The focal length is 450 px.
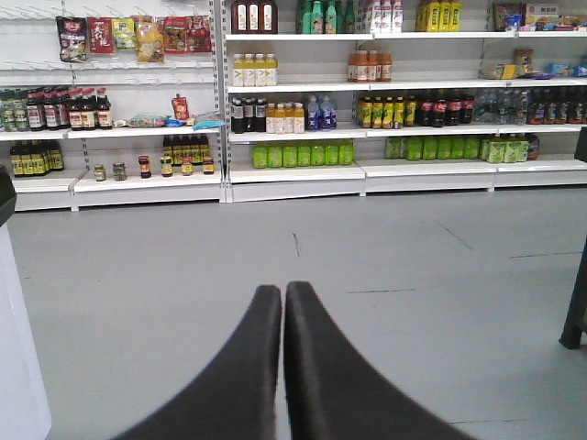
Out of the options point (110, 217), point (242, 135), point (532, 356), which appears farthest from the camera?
point (242, 135)

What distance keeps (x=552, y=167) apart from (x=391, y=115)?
1134 mm

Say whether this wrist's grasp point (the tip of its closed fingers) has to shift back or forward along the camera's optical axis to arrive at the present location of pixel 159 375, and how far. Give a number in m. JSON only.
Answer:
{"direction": "forward", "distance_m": 1.279}

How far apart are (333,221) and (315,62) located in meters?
1.112

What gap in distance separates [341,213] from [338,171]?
0.377 metres

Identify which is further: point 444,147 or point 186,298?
point 444,147

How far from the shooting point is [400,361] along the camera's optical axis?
1.454 meters

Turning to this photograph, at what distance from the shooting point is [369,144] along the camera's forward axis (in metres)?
3.201

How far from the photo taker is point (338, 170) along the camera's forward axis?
2969 millimetres

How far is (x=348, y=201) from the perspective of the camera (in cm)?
284.3

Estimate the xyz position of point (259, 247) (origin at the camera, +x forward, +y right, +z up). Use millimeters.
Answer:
(2232, -126, -232)

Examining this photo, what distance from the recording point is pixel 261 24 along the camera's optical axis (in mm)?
2591

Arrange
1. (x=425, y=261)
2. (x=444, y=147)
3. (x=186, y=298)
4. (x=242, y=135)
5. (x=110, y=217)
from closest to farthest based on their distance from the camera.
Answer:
(x=186, y=298), (x=425, y=261), (x=110, y=217), (x=242, y=135), (x=444, y=147)

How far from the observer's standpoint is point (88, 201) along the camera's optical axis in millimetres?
2700

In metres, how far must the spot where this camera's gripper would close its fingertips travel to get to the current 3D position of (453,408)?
1.362

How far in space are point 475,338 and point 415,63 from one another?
204.2 centimetres

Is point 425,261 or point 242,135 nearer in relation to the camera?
point 425,261

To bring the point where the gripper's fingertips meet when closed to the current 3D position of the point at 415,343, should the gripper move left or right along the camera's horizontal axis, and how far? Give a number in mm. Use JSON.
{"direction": "right", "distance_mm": 441}

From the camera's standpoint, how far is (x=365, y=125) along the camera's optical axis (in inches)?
116.37

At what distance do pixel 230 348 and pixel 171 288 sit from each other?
188.4cm

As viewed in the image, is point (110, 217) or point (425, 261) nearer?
point (425, 261)

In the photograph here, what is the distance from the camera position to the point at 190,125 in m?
2.754

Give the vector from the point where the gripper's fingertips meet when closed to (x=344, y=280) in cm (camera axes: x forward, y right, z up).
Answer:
(181.6, 25.4, -30.8)

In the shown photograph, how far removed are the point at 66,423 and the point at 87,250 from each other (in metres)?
1.117

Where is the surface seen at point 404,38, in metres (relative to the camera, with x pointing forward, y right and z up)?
(2.713, 0.712, 0.969)

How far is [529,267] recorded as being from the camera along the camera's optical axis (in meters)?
2.052

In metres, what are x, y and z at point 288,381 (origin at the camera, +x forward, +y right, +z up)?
(0.105, 0.001, -0.042)
